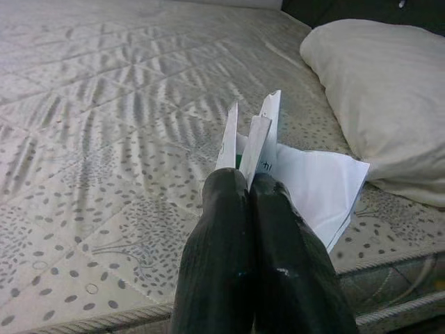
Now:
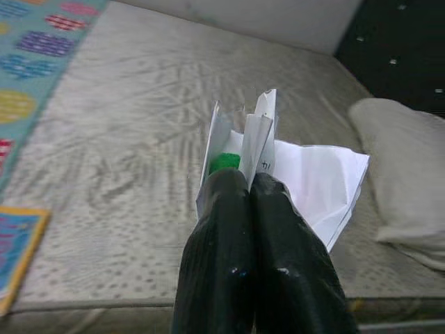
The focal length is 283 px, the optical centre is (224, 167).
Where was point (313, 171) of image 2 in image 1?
moved
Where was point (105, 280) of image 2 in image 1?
out of view
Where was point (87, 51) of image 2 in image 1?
out of view
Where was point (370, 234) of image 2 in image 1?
hidden
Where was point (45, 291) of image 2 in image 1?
out of view
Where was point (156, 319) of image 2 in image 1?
out of view
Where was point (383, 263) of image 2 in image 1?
[362, 212]
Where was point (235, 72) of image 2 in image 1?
[153, 28]
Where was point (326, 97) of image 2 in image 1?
[273, 43]
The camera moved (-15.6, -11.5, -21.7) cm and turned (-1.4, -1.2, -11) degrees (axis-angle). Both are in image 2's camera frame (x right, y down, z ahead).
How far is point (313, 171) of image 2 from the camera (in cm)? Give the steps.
Same point in image 1: it moved, so can't triangulate
Estimated depth: about 12.9 cm
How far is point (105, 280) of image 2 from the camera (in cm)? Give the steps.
Same point in image 1: out of view, so can't triangulate
Estimated depth: about 41.5 cm
